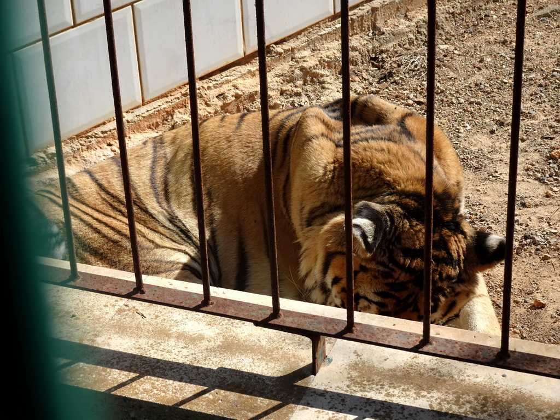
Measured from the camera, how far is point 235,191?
3.65m

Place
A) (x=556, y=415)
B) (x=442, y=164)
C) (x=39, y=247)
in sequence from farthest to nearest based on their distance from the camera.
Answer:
(x=442, y=164)
(x=39, y=247)
(x=556, y=415)

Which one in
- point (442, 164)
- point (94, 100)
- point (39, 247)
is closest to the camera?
point (39, 247)

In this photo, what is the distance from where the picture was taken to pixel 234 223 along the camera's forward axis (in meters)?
3.69

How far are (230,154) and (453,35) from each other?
3221 millimetres

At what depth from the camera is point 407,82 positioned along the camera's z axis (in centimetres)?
552

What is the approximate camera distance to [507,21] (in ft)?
19.6

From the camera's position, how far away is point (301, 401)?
6.63ft

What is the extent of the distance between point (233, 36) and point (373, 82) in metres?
1.25

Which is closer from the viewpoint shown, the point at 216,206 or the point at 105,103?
the point at 216,206

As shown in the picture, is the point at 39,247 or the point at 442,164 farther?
the point at 442,164

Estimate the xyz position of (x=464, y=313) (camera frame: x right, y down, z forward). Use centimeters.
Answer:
(86, 48, 311)

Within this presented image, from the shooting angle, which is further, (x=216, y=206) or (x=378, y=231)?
(x=216, y=206)

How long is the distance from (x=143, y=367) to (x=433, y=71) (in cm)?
132

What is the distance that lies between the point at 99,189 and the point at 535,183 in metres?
2.71

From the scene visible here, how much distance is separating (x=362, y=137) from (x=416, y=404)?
1.61m

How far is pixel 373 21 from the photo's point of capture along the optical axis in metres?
5.90

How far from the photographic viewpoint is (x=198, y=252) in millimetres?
3746

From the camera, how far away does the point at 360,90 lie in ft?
17.9

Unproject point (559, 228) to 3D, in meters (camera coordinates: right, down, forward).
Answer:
(1.61, 0.11, 3.82)

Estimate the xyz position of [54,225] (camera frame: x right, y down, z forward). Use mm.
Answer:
(-1102, 73, 3244)

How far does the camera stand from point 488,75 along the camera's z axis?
5441 millimetres

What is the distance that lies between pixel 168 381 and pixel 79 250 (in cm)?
145
